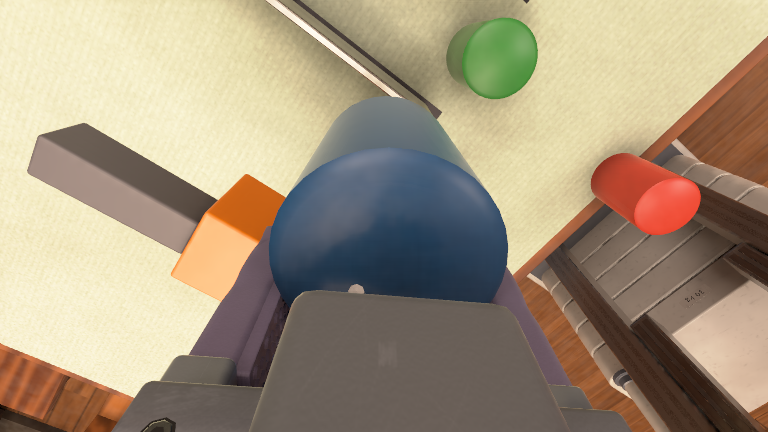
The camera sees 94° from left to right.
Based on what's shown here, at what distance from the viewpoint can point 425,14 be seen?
34.7cm

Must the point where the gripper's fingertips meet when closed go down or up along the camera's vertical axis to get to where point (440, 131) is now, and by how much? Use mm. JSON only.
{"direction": "up", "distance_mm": 26}

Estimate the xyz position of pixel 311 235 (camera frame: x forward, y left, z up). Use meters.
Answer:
(0.084, 0.017, -0.005)

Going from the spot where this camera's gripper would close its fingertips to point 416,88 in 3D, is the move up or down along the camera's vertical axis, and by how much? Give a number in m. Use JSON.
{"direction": "up", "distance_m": 0.131}

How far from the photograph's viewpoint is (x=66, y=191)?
0.179 metres

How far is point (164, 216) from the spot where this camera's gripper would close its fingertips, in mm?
112

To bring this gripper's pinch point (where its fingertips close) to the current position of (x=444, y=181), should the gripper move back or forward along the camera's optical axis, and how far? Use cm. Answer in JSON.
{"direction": "back", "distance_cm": 9.0}

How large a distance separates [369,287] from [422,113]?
2.89 inches

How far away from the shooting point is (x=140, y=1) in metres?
0.342

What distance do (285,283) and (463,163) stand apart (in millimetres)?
53

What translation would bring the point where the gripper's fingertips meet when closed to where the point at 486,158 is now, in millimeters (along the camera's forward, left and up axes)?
(240, -117, 63)

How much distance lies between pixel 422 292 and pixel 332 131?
62mm

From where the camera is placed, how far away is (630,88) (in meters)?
0.376

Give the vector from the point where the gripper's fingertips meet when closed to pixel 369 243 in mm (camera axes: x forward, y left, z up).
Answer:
(-83, 2, -8)

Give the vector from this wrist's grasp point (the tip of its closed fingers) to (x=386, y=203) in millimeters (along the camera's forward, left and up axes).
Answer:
(-88, -2, 1)

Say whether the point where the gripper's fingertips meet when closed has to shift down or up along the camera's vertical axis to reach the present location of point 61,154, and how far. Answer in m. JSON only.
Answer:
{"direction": "up", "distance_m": 0.027}

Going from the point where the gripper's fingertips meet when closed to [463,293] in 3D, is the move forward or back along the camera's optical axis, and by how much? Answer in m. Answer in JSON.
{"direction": "back", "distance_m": 0.077}

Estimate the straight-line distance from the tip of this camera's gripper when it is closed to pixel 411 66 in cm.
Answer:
25.0

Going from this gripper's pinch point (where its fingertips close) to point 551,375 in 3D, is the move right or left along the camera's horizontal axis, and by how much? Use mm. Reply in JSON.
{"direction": "right", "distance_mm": 39}

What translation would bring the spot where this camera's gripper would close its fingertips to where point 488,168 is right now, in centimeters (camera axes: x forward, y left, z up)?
(24.6, -12.1, 5.2)
